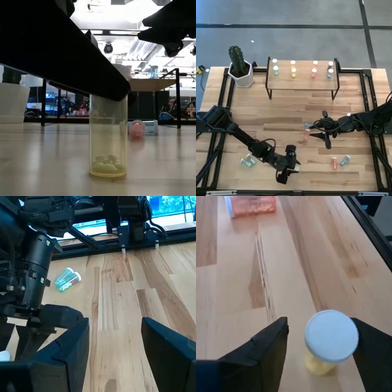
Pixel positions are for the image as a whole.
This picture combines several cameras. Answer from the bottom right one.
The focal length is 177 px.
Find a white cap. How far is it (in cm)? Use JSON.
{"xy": [331, 336], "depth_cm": 8.3}
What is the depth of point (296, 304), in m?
0.164
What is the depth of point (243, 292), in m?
0.169
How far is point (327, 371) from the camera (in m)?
0.129
